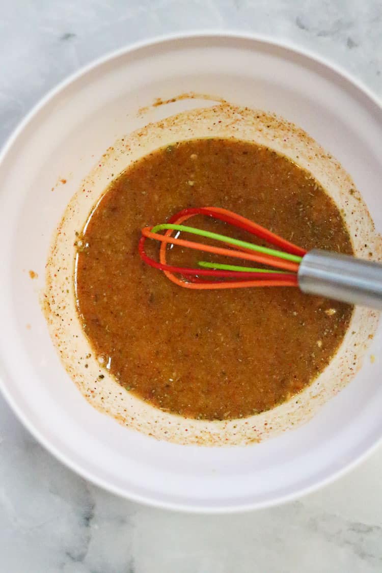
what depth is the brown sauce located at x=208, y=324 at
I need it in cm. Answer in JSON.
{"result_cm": 43.6}
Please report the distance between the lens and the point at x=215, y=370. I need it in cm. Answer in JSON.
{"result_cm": 43.5}
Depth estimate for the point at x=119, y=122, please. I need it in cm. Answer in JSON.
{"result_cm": 42.2}
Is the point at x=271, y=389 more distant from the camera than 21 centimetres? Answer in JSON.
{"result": true}
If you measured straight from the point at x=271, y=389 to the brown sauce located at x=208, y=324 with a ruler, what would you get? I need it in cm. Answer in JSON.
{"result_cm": 5.0}
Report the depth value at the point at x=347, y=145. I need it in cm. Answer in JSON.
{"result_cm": 41.5}
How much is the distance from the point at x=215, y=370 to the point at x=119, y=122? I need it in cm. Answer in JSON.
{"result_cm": 14.5}
